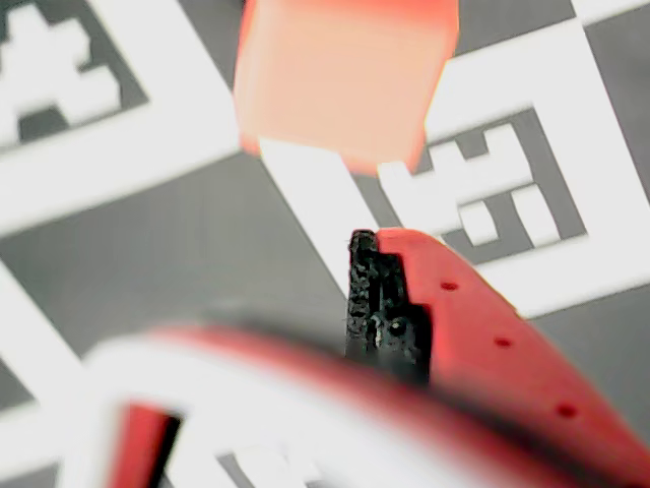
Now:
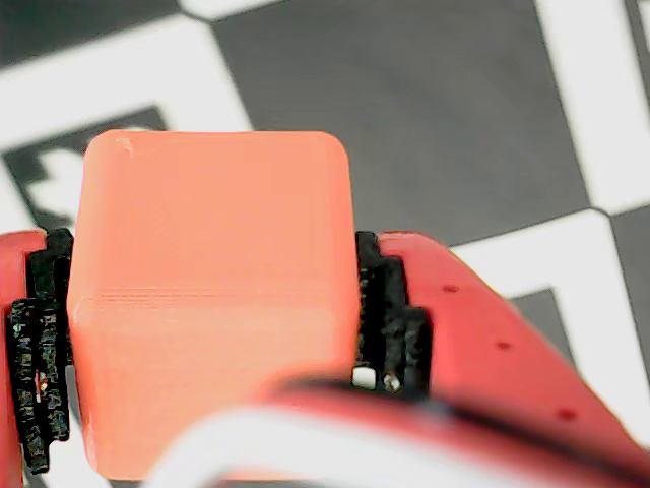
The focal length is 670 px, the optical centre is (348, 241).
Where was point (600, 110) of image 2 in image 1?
out of view
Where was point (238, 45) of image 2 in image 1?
out of view
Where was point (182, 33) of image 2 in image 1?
out of view
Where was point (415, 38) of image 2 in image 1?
out of view
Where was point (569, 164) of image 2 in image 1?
out of view
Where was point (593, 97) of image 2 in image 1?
out of view
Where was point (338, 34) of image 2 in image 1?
out of view
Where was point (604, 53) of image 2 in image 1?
out of view
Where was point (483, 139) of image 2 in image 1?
out of view
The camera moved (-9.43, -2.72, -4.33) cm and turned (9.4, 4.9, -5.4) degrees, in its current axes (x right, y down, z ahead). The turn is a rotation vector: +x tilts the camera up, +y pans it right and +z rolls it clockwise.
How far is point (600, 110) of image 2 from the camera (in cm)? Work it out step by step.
Same point in image 1: out of view, so can't triangulate
Estimated depth ≈ 22.7 cm
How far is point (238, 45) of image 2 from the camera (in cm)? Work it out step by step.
Same point in image 1: out of view, so can't triangulate
Estimated depth ≈ 21.3 cm
